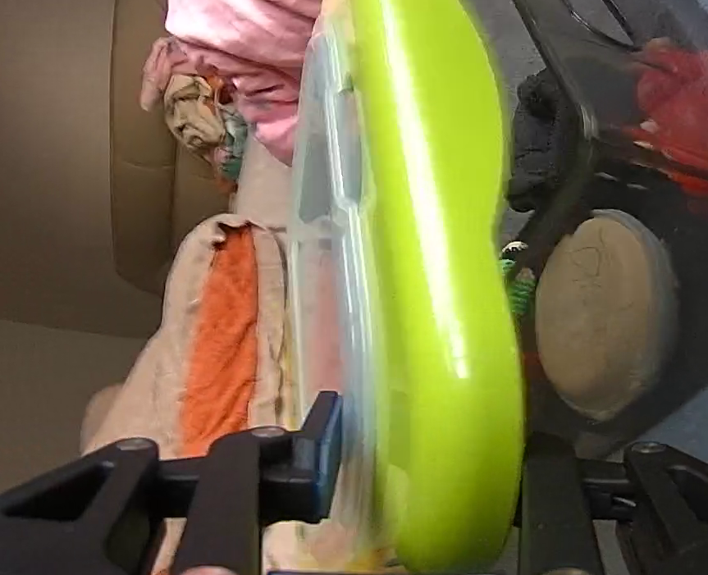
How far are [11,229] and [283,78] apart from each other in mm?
2464

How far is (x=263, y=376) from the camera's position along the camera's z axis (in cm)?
91.3

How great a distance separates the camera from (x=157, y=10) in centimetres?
179.0

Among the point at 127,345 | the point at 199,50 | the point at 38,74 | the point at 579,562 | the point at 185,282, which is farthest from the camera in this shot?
the point at 127,345

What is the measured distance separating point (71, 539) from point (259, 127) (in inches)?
33.44

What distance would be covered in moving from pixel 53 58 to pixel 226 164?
0.89 m

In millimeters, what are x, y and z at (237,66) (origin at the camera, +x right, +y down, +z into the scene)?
(-155, -288, 752)

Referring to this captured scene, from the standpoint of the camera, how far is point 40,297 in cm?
306.0

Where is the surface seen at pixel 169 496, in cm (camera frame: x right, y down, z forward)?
(-3.0, 3.3, 9.0)

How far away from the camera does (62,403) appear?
9.953ft

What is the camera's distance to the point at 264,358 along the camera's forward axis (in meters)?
0.93

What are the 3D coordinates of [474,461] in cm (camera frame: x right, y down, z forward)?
(1.7, 2.5, 8.4)

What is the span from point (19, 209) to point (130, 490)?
9.595 feet

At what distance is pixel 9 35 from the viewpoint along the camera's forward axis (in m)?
1.86

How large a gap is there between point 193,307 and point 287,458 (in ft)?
3.23

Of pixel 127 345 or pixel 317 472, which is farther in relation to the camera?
pixel 127 345

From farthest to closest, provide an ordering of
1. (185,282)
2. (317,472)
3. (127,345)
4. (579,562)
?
(127,345) > (185,282) > (317,472) > (579,562)

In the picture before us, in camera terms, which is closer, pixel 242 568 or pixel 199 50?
pixel 242 568

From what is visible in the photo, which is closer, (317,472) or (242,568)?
(242,568)

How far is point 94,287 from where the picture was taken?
9.855 ft

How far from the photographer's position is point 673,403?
248 millimetres

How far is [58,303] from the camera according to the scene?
310.2 centimetres

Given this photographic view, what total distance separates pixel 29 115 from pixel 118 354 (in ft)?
5.22
